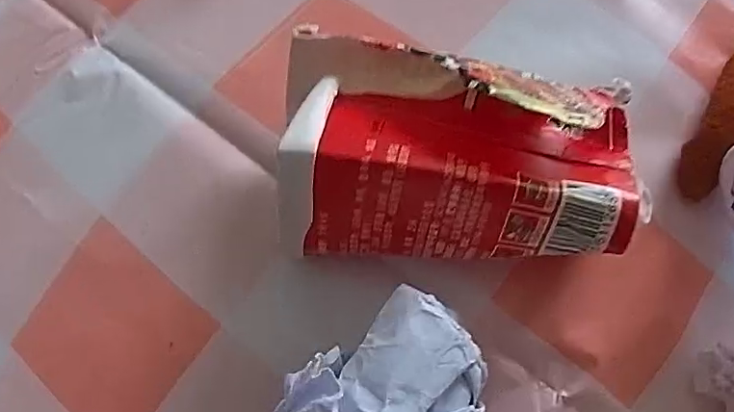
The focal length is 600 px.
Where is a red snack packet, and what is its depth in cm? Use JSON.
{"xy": [407, 150], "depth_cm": 13.9}
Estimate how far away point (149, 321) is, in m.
0.17
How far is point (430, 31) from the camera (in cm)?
19.2
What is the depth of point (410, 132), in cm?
14.2
